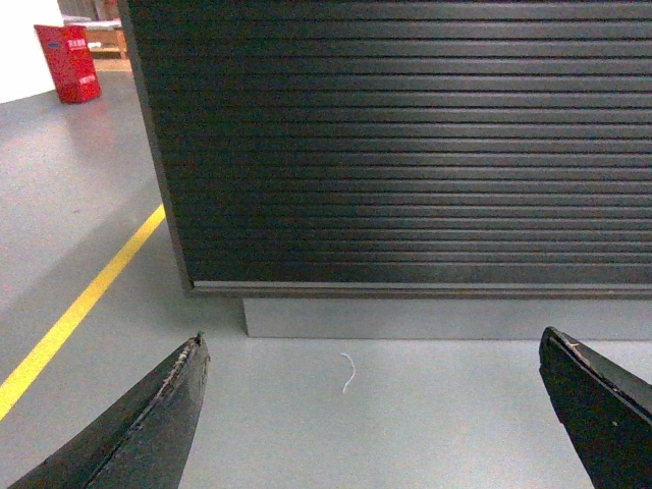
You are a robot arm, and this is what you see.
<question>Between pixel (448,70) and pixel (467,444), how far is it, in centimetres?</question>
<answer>Close to 60.5 cm.</answer>
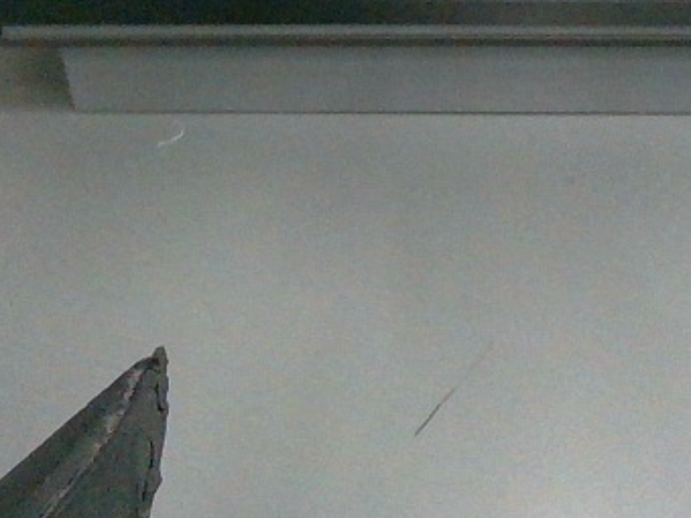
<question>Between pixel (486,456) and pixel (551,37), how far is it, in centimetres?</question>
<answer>Close to 76.2 cm.</answer>
